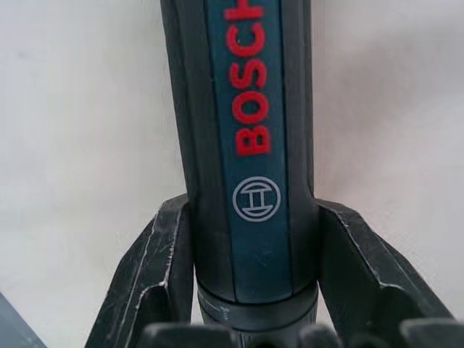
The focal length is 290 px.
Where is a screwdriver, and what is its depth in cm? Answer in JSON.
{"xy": [239, 54], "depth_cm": 6.0}
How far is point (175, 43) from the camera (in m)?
0.066
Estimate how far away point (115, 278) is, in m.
0.061
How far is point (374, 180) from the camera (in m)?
0.102
